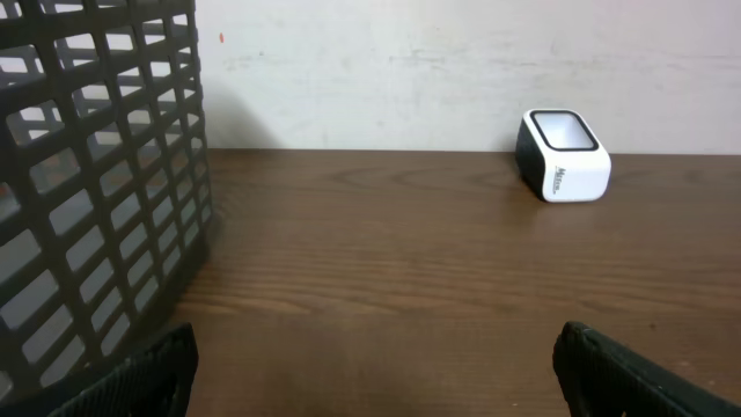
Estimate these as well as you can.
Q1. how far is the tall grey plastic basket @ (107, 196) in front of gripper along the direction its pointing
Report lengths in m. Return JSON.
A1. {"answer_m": 0.128}

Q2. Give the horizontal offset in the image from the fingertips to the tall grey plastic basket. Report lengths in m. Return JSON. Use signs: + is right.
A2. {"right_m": -0.155}

